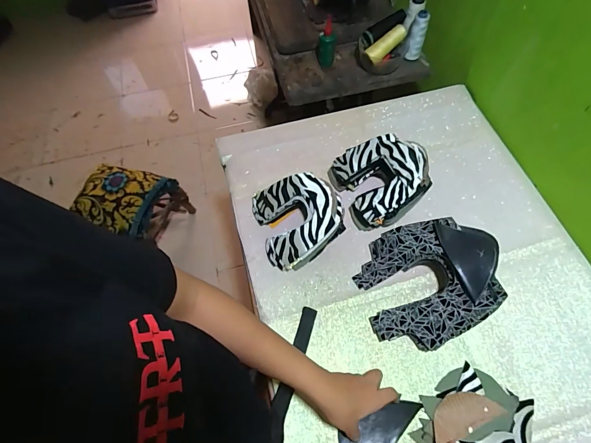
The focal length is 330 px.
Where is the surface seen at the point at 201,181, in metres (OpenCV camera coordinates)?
(-0.467, -0.196, 1.622)

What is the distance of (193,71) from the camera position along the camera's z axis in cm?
204.6

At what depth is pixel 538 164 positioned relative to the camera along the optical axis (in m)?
0.67

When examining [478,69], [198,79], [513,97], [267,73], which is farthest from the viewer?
[198,79]

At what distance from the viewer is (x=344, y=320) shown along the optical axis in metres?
0.56

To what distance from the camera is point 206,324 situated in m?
0.37

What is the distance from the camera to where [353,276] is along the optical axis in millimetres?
596

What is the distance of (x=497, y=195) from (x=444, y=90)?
30.1 centimetres

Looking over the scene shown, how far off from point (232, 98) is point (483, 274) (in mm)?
1717

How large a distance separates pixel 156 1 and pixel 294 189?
7.685 ft

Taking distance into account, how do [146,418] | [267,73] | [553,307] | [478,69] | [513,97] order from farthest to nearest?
1. [267,73]
2. [478,69]
3. [513,97]
4. [553,307]
5. [146,418]

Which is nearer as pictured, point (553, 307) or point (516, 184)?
point (553, 307)

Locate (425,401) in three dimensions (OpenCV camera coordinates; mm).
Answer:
(197, 273, 496)

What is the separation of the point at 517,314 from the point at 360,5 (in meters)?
0.86

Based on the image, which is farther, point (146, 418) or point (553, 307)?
point (553, 307)

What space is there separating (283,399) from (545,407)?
1.287 feet

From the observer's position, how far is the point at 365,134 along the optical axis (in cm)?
73.7

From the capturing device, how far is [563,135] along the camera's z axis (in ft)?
1.94

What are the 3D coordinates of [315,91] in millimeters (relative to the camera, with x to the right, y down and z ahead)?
(50, -332, 836)

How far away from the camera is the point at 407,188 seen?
59.3 cm

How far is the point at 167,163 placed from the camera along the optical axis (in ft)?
5.43

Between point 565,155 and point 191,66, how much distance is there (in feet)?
6.71

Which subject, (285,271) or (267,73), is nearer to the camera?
(285,271)
